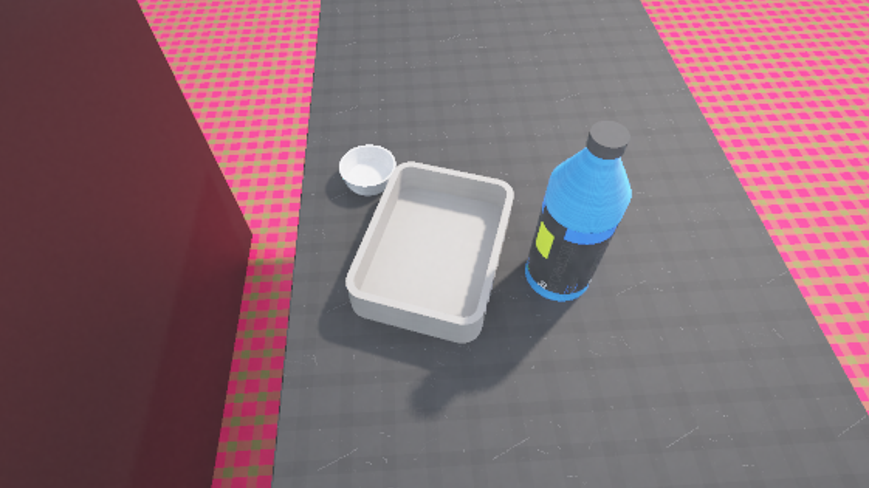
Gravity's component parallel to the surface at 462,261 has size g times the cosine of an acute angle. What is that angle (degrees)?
around 90°

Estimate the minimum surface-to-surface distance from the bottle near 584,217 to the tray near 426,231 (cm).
around 3 centimetres

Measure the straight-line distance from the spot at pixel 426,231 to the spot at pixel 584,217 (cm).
around 21 centimetres

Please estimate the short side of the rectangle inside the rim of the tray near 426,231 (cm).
around 13 centimetres

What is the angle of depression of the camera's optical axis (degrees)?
around 56°

